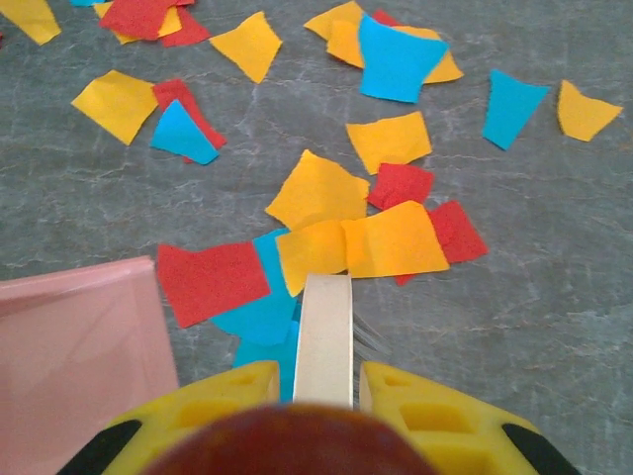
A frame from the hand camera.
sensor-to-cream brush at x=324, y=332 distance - 158 mm
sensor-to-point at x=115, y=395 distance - 216 mm
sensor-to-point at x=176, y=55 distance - 291 mm
